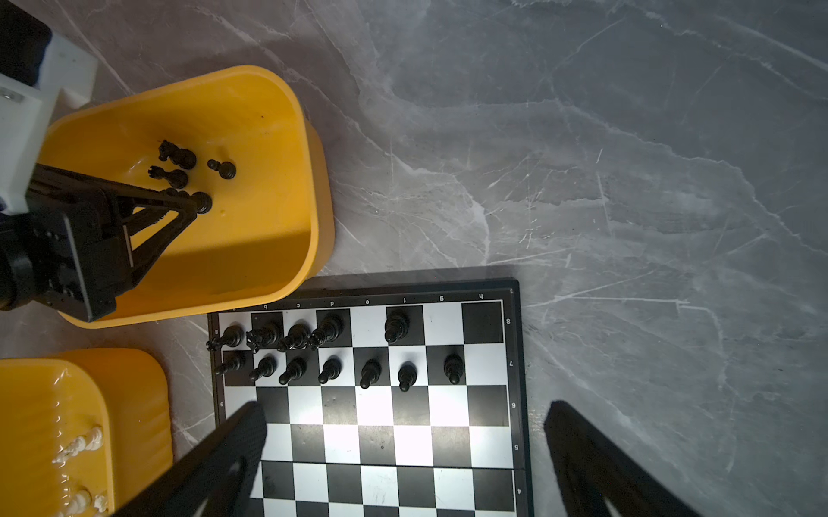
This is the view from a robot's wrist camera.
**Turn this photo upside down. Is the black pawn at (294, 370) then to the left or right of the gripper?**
right

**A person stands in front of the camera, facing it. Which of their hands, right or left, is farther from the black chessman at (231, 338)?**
left

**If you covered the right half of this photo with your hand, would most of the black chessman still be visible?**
yes

